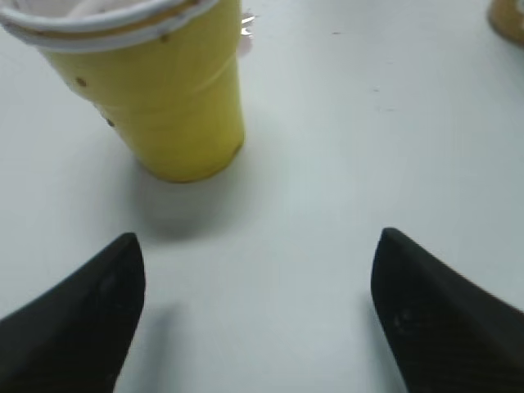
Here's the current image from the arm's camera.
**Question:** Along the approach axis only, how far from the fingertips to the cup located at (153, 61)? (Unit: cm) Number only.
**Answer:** 1.1

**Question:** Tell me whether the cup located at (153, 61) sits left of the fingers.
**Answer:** yes

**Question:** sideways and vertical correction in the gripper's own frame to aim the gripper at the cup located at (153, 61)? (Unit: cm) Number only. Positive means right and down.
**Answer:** -2.8, -5.8

